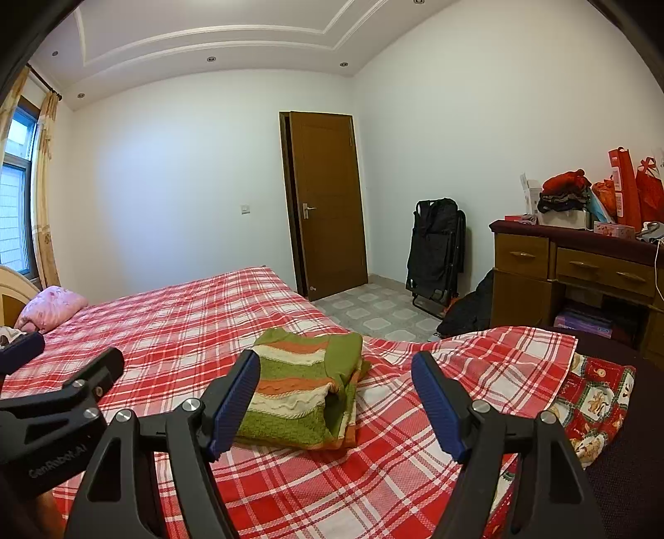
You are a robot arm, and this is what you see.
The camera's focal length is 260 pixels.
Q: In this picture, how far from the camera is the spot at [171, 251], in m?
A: The depth is 2.04 metres.
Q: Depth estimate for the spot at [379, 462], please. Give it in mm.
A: Its depth is about 249 millimetres.
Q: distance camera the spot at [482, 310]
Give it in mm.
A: That's 1354 millimetres.
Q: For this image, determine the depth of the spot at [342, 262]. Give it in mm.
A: 2861 millimetres or so.
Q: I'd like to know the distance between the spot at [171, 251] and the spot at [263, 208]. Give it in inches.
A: About 40 inches.
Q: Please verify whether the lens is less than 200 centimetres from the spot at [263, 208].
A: No.
